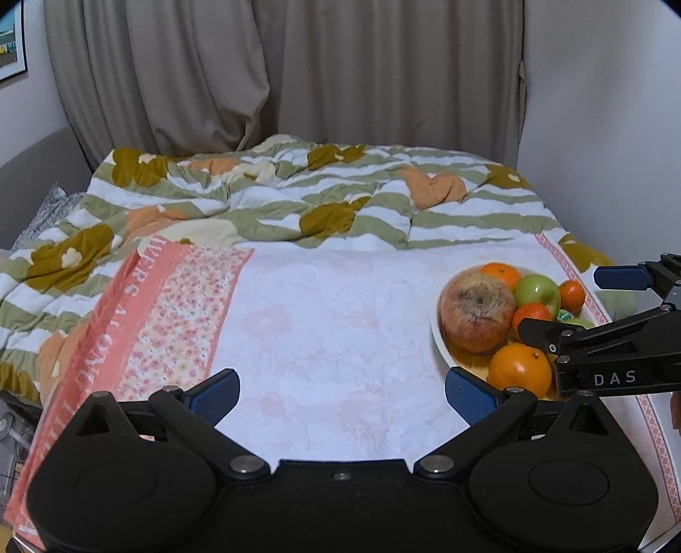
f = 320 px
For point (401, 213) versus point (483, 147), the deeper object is point (483, 147).
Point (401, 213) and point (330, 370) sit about 61.0 centimetres from each other.
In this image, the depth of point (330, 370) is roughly 29.4 centimetres.
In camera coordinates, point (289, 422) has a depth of 25.4 centimetres.
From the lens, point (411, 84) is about 122.3 centimetres away.
